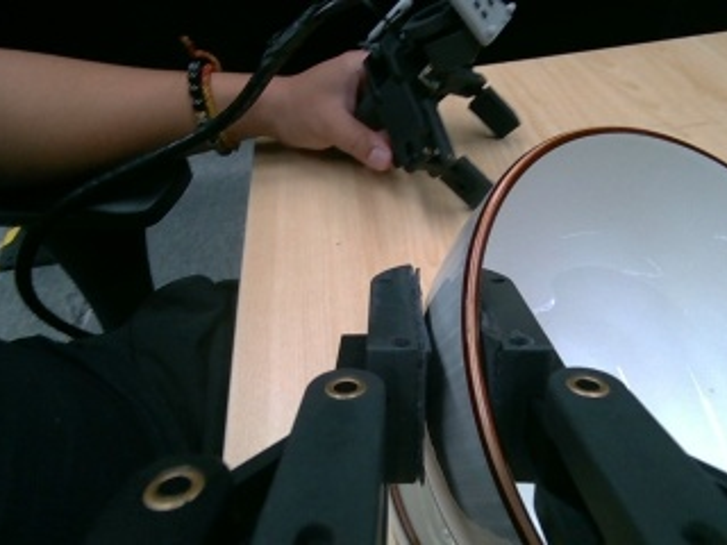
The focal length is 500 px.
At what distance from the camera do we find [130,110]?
37.6cm

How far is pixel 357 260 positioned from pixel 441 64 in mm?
136

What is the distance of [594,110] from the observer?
419 mm

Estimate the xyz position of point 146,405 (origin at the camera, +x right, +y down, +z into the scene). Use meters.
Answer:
(-0.130, 0.080, 0.307)

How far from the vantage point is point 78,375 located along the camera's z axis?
30.8 cm

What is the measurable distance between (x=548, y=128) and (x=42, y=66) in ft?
1.29

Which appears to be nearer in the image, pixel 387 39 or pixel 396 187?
pixel 387 39

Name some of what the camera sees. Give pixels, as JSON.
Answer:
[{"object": "top bowl", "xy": [666, 328]}]

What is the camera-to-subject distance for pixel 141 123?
380mm

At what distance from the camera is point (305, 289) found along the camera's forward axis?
0.31 meters

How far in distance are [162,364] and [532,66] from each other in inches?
16.97

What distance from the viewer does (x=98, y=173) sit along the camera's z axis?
40.6cm

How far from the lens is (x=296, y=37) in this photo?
31.8cm

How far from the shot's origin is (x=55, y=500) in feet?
0.79

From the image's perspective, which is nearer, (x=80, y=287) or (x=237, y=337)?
(x=237, y=337)

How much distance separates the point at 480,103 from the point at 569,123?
8.6 centimetres

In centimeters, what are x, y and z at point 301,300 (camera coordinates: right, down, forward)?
(-3.8, 1.7, 30.9)

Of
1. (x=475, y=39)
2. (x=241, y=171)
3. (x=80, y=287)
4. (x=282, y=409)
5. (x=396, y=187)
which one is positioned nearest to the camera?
(x=282, y=409)
